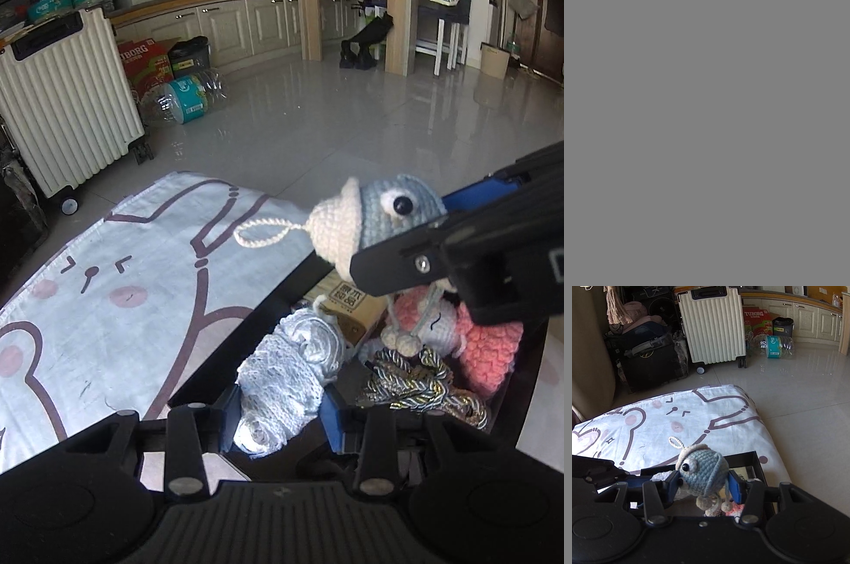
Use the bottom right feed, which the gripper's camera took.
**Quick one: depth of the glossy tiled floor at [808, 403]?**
0.664 m

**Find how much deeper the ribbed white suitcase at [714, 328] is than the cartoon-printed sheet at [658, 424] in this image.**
0.362 m

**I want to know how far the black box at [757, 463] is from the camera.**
0.240 m

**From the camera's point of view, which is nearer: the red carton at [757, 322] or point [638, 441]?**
Point [638, 441]

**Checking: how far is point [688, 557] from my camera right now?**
0.036 m

